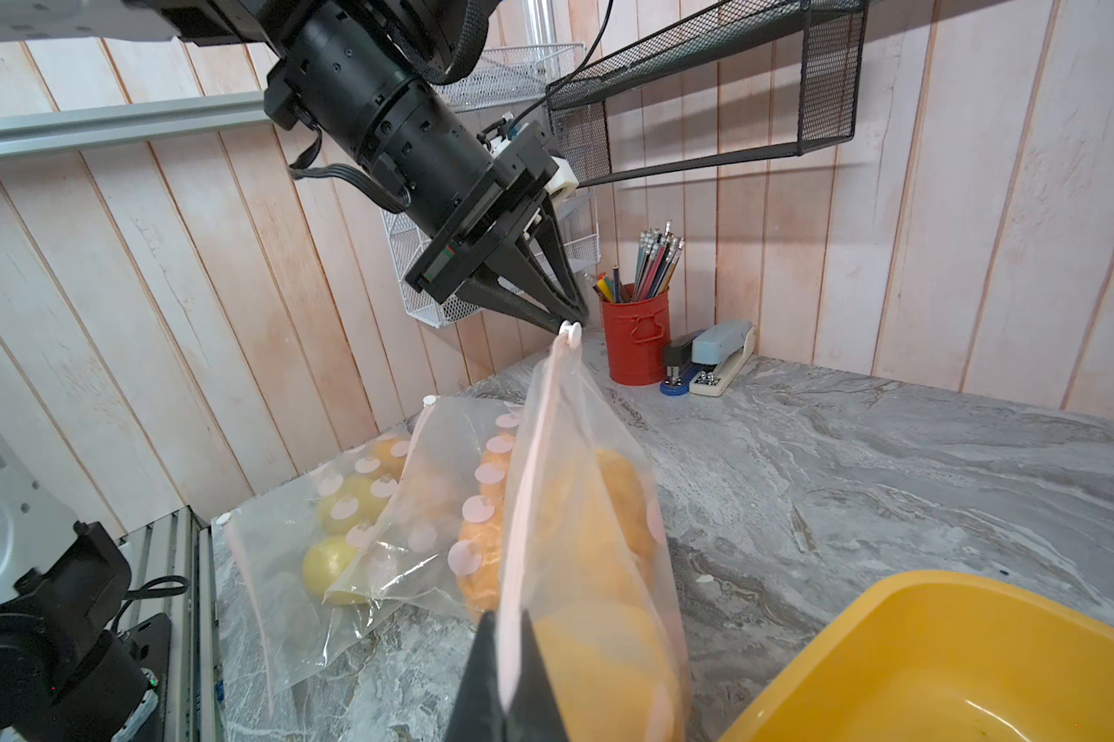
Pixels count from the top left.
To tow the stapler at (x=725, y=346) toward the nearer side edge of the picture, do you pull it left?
no
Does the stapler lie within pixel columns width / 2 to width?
yes
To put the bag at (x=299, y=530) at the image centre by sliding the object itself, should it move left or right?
right
